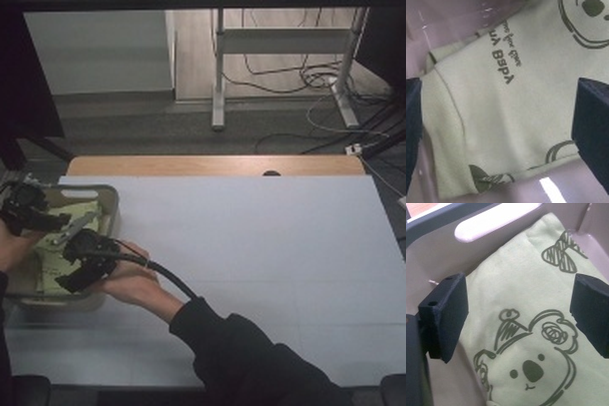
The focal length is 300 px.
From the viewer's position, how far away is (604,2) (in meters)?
0.206

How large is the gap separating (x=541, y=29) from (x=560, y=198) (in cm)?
10.3

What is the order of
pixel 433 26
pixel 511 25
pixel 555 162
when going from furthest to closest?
1. pixel 433 26
2. pixel 511 25
3. pixel 555 162

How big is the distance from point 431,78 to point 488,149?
5.1 cm

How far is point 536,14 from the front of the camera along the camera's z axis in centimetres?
19.0

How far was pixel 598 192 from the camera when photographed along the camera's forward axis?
183 millimetres

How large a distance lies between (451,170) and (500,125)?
3.7 centimetres

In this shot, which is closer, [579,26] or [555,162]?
[555,162]

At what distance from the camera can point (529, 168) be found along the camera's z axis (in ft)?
0.544

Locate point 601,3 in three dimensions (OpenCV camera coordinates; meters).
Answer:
(0.063, -0.066, 0.205)

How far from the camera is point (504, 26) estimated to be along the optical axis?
0.606ft

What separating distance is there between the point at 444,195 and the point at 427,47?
11.5 cm

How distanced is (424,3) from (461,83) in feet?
0.268

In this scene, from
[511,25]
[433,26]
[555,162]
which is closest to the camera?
[555,162]

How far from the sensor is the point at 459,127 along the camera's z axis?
6.33 inches

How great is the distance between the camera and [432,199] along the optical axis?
170 mm

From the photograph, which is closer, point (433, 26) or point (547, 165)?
point (547, 165)

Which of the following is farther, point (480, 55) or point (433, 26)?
point (433, 26)

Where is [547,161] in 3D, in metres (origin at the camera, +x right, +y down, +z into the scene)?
(0.021, 0.032, 0.166)

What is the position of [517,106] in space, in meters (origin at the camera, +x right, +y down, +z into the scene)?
(0.005, 0.003, 0.175)

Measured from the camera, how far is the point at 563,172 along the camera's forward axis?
187mm

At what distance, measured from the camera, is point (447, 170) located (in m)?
0.157

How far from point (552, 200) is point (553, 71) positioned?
0.076 meters
